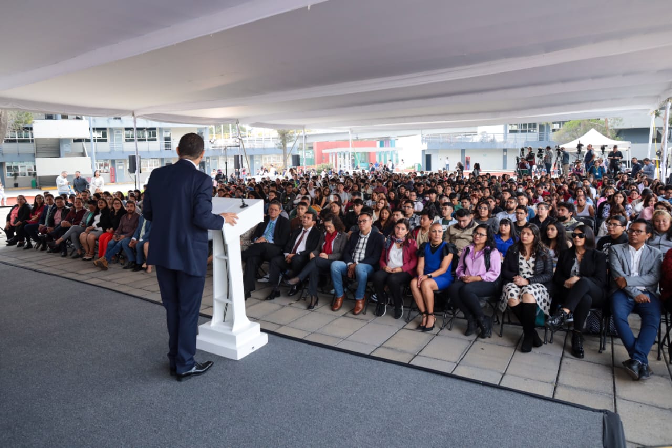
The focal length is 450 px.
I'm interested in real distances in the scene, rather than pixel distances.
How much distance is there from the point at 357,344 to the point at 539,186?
6635 mm

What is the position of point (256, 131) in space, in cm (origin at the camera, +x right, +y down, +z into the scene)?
(-890, -1040, 5028)

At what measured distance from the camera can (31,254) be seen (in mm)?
7766

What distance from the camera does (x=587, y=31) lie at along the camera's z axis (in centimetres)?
609

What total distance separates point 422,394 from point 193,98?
34.2 ft

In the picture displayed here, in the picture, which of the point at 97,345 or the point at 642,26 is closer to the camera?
the point at 97,345

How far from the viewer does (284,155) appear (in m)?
30.5

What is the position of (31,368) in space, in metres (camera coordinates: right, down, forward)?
(-2.23, 1.06, 3.29)

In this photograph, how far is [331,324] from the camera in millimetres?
4250

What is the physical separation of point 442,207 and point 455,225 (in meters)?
0.71

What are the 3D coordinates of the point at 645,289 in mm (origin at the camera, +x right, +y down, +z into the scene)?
(2394, 508, 3477)

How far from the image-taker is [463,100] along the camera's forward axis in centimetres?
1209

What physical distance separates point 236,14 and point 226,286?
308 centimetres

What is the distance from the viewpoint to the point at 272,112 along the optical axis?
14.9 metres

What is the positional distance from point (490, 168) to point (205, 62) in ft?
114

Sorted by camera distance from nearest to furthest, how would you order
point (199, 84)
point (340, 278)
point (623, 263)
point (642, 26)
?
point (623, 263), point (340, 278), point (642, 26), point (199, 84)

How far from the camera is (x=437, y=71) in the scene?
8.62 meters

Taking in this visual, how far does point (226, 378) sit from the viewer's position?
10.1 feet

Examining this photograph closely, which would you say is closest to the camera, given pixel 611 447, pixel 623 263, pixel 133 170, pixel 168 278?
pixel 611 447

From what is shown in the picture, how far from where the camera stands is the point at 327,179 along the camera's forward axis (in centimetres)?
1464

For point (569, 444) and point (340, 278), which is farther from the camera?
point (340, 278)

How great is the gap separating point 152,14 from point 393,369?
459 cm

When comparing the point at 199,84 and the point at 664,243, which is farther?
the point at 199,84
